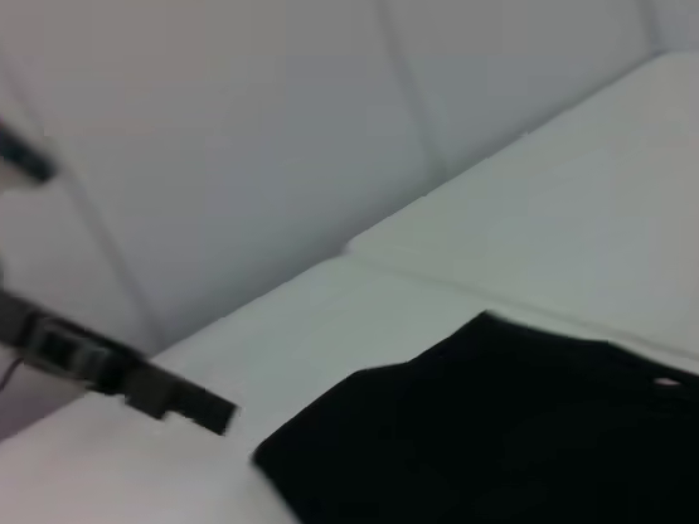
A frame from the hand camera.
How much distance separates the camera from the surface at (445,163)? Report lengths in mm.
967
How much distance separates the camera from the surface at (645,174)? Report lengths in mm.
750
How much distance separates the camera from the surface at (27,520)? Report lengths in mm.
575
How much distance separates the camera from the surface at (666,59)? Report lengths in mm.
1070
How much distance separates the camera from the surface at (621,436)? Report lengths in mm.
429
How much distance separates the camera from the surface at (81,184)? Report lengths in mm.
770
